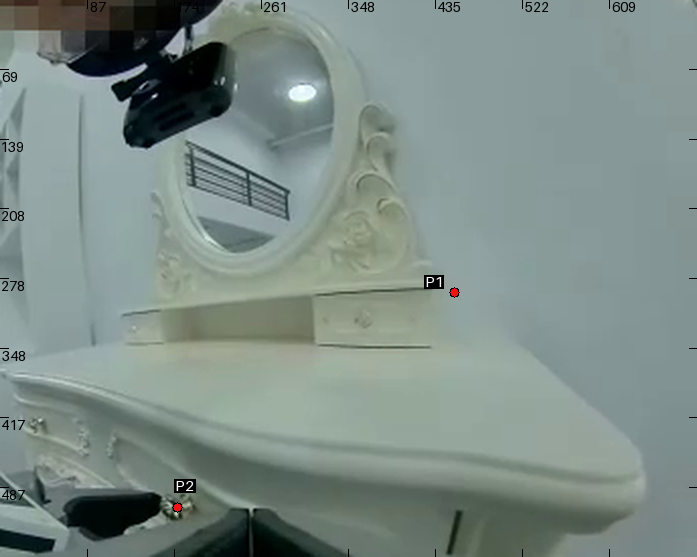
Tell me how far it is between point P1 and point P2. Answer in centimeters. The 3D distance between point P1 and point P2 comes to 50.5 centimeters.
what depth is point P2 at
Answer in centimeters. The distance between the camera and point P2 comes out to 17.1 centimeters.
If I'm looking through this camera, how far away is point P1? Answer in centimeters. The distance between the camera and point P1 comes out to 53.9 centimeters.
